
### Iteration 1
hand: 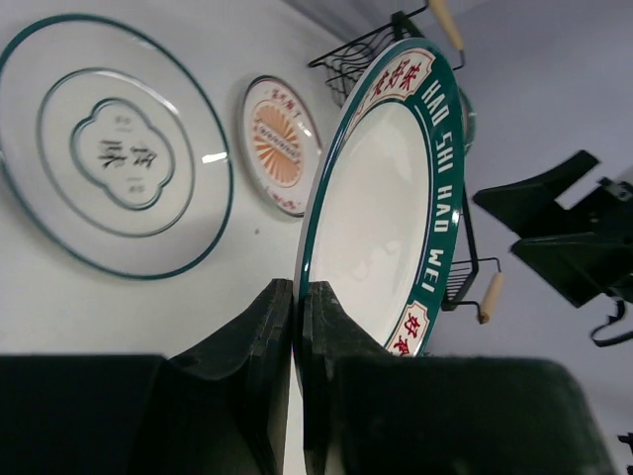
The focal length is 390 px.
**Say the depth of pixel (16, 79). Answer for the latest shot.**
about 24.5 centimetres

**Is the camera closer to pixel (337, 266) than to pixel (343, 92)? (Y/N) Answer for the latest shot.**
Y


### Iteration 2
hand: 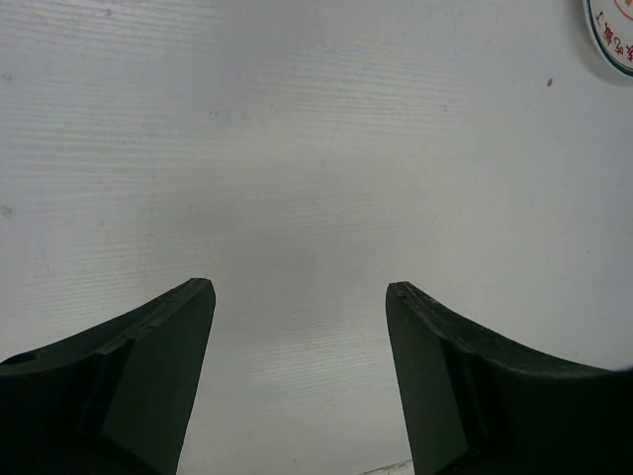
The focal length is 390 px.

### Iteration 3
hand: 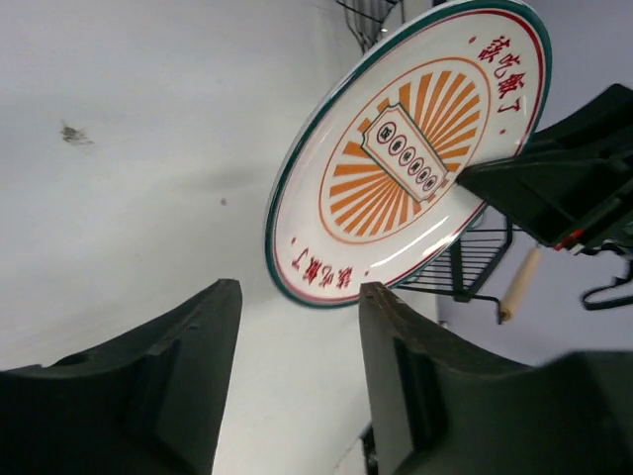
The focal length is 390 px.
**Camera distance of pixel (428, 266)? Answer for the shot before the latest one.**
about 31.9 centimetres

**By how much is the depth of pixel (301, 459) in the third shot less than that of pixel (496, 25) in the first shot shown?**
31.8 centimetres

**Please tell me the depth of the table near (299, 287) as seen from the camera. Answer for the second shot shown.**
about 28.7 centimetres

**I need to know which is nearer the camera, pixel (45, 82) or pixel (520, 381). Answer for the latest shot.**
pixel (520, 381)

